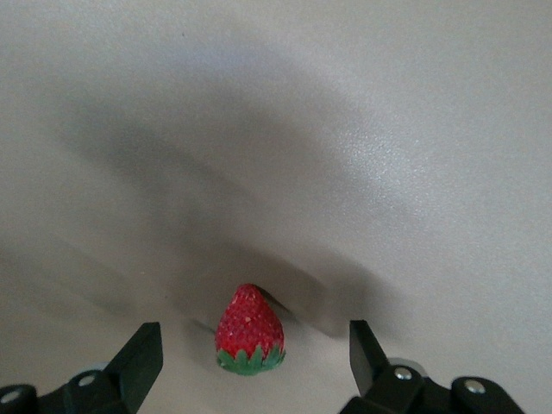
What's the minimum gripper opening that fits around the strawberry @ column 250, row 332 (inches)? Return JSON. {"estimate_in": 1.1}
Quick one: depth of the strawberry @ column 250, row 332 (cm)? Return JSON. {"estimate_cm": 13.5}
